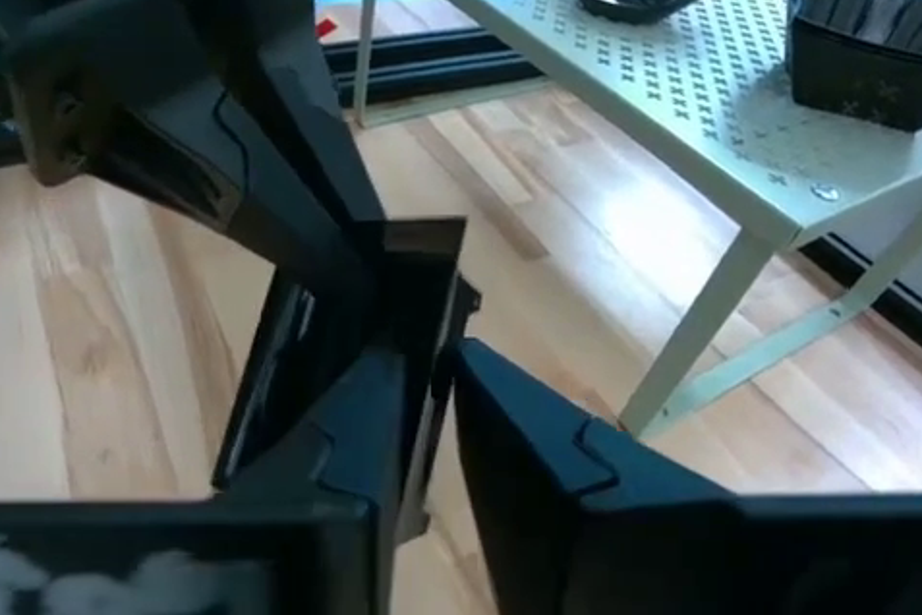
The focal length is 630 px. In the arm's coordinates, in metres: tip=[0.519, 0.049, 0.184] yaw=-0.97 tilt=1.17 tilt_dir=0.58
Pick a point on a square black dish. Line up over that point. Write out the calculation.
Square black dish: pixel (893, 55)
Where the gripper would land: (439, 382)
Gap right in the image: about 0.196 m
Gap up in the image: about 0.174 m
Image right, in the arm's axes = (cos(yaw), sin(yaw)) = (cos(-0.97), sin(-0.97)) = (0.565, -0.825)
Image up, in the arm's axes = (-sin(yaw), cos(yaw)) = (0.825, 0.565)
Move = gap right * image right + gap up * image up = 0.196 * (0.565, -0.825) + 0.174 * (0.825, 0.565) = (0.254, -0.063) m
Goal = tip + move = (0.519, 0.049) + (0.254, -0.063) = (0.773, -0.014) m
Length of the move = sqrt(0.254^2 + (-0.063)^2) = 0.262 m
Lined up to begin with (within 0.02 m)? 0.262 >= 0.02, so no
